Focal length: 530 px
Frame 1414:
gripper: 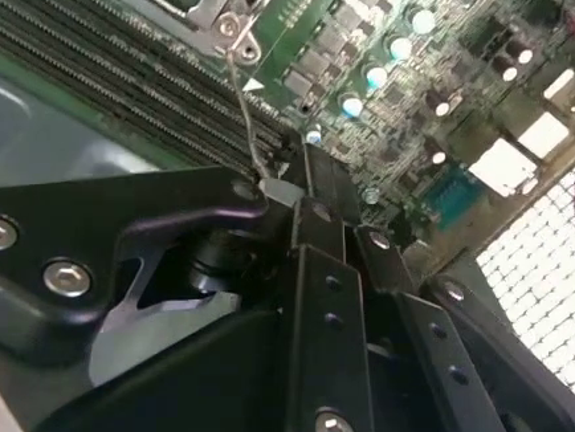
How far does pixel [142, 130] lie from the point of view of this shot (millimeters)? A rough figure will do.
~219 mm
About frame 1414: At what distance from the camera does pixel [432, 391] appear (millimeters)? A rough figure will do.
~79 mm
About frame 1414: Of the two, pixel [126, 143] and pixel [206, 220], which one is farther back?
pixel [126, 143]
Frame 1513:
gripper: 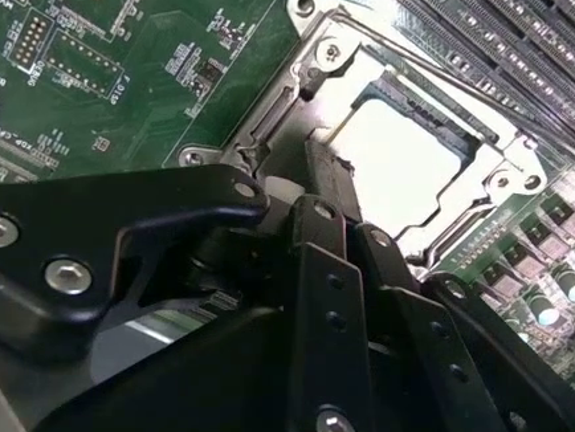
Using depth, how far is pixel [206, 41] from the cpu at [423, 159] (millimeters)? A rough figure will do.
~73 mm
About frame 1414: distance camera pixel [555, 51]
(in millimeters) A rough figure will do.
~208 mm
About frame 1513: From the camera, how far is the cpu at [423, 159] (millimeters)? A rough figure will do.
~159 mm
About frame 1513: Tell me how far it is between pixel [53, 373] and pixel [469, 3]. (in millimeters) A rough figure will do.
~132 mm
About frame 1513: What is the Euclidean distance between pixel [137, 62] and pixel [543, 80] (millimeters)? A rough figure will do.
~119 mm
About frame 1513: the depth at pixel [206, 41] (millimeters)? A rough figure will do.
~145 mm
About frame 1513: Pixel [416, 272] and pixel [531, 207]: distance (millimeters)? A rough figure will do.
~45 mm
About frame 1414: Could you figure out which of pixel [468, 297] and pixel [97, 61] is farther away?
pixel [97, 61]
